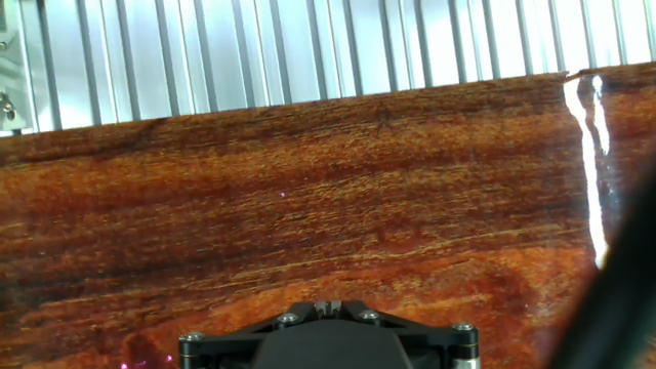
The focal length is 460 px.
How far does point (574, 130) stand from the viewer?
1.783 ft

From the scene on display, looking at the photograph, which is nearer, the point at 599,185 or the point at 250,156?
the point at 250,156

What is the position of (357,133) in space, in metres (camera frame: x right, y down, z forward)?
(0.028, -0.064, 0.517)

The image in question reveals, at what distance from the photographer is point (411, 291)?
1.714ft

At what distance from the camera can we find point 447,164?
1.731 feet

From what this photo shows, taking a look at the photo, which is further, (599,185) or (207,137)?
(599,185)

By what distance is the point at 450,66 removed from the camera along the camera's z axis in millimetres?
530

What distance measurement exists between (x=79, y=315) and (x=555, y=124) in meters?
0.566

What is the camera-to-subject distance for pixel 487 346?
531 millimetres

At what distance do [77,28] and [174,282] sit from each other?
288 millimetres

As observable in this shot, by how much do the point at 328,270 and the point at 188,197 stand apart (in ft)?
0.563

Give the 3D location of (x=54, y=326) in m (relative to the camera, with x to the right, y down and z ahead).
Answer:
(-0.289, 0.141, 0.483)

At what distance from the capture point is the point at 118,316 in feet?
1.606

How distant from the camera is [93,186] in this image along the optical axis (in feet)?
1.600

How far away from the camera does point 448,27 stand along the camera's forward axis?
530 millimetres

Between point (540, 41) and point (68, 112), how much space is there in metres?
0.530

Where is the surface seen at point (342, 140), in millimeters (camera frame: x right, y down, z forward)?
(12, -56, 516)

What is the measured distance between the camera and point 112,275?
0.489 meters

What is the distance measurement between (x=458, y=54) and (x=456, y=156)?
11.6 centimetres

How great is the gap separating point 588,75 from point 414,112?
0.215m

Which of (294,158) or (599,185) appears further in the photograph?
(599,185)
